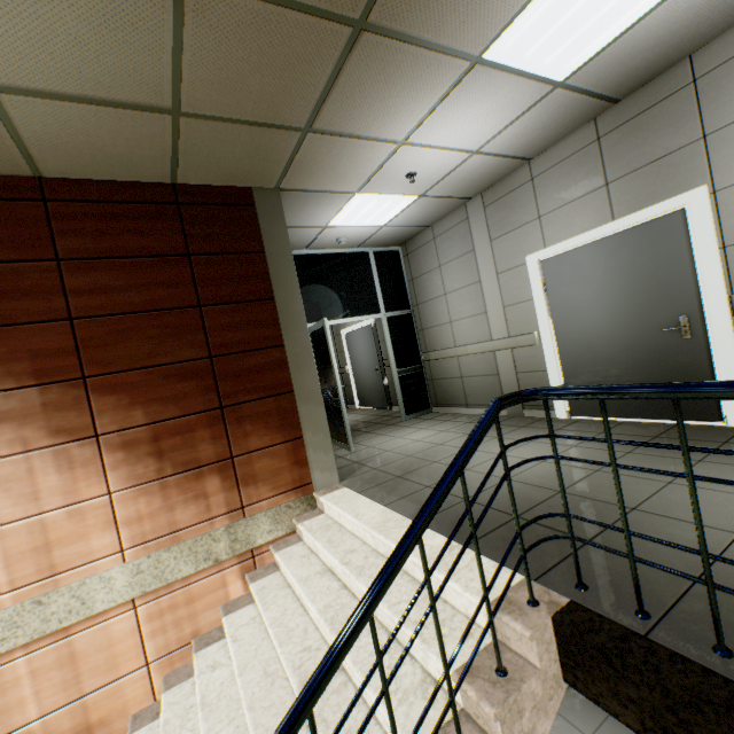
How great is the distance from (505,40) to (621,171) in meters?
2.05

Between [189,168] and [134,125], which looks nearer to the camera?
[134,125]

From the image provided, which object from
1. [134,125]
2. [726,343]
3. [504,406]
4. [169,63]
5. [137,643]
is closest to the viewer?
[504,406]

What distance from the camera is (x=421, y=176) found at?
438cm

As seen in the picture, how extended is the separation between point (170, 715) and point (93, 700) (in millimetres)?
741

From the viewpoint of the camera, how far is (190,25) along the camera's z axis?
2.04 metres

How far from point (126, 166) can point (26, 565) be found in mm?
3297

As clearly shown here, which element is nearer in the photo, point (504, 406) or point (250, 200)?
point (504, 406)

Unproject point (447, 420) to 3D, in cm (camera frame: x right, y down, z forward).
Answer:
(136, 90, 617)

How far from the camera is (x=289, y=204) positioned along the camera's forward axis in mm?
4426

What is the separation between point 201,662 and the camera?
3000mm

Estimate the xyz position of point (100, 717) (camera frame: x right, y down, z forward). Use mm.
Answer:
(-2153, 2829, 2963)

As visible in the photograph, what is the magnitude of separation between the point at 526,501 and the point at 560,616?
1.18 meters

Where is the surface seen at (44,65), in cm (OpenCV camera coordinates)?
(-184, -172, 210)

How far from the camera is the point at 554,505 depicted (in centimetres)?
261

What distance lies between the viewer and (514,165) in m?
4.61

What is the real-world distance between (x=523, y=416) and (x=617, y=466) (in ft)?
13.3

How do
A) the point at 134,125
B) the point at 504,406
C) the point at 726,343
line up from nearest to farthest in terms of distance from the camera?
1. the point at 504,406
2. the point at 134,125
3. the point at 726,343

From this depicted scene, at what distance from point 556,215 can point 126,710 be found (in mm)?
6502

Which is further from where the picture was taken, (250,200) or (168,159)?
(250,200)

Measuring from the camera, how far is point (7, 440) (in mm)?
2828

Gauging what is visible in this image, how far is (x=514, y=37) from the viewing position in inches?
102

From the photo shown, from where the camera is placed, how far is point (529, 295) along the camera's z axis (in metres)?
4.96
